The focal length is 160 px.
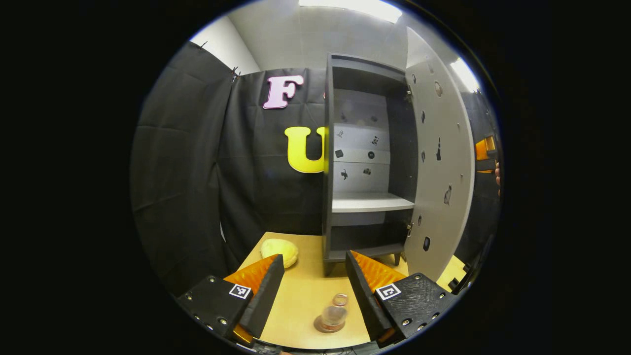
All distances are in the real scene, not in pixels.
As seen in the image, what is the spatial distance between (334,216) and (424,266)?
1.732 ft

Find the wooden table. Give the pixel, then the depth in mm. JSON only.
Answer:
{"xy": [300, 296], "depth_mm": 410}

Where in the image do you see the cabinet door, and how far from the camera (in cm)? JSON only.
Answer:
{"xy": [438, 172], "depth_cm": 39.3}

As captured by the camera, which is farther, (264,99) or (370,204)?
(264,99)

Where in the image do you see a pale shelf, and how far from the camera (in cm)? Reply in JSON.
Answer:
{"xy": [370, 200], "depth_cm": 59.6}

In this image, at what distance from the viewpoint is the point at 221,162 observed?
980 mm

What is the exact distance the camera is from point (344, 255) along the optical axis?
512mm

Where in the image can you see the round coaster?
(329, 325)

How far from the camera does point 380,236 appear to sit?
2.103ft

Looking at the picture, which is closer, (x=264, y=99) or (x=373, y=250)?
(x=373, y=250)

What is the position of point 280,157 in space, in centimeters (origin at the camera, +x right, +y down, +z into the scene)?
(-21.6, -15.7, 96.6)

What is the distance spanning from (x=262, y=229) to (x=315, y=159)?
2.184 ft

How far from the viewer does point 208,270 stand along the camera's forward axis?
2.519 ft

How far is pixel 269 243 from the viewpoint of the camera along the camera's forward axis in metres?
0.64

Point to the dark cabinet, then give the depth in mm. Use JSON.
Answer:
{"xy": [364, 162], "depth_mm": 791}

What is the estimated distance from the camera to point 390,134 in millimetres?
766

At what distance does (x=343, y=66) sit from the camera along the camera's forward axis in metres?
0.49

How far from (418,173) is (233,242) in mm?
1332

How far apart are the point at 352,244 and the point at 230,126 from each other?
1113 millimetres

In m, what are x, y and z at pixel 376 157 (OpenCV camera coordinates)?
(0.335, -0.133, 0.790)

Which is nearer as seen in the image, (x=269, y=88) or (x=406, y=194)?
(x=406, y=194)

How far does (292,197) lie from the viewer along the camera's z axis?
97.5 cm
